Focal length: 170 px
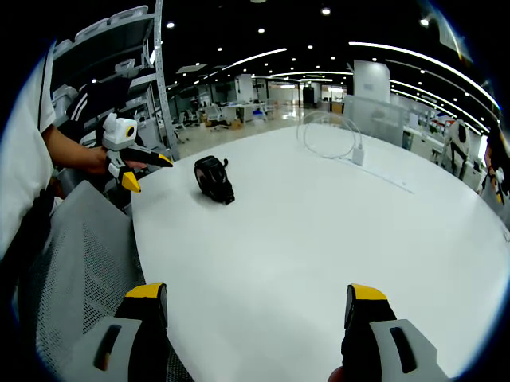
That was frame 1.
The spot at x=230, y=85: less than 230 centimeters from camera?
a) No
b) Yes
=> a) No
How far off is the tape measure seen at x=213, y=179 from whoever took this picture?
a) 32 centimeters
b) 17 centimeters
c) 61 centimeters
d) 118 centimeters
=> a) 32 centimeters
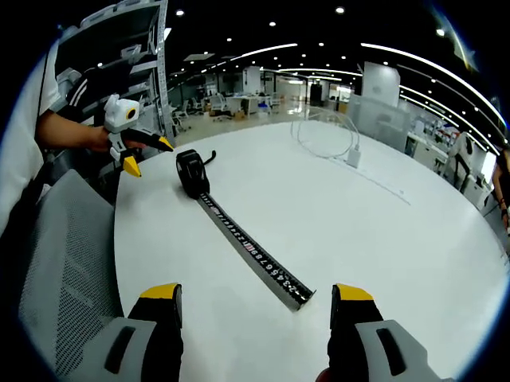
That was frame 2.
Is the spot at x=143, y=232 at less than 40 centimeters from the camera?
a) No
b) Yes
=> b) Yes
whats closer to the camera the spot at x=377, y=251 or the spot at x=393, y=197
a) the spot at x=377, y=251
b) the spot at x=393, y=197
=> a) the spot at x=377, y=251
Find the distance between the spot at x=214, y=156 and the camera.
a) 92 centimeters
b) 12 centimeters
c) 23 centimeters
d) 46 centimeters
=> d) 46 centimeters
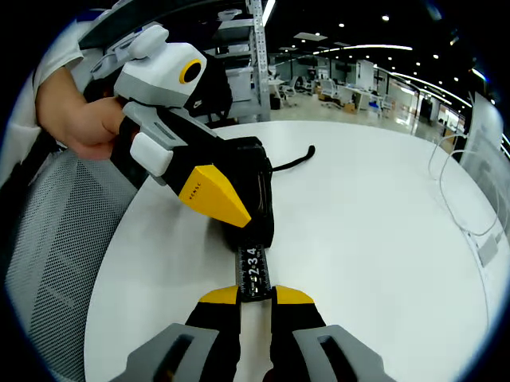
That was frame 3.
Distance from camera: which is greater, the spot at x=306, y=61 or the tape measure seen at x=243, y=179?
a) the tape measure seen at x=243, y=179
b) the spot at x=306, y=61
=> b) the spot at x=306, y=61
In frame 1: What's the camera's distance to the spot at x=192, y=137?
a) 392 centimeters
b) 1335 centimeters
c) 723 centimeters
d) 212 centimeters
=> a) 392 centimeters
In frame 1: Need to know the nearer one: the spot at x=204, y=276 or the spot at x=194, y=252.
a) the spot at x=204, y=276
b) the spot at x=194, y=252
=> a) the spot at x=204, y=276
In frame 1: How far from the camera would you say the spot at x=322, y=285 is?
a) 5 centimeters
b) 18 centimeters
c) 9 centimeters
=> b) 18 centimeters
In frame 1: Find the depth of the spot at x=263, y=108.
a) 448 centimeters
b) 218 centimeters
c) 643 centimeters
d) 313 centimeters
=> a) 448 centimeters
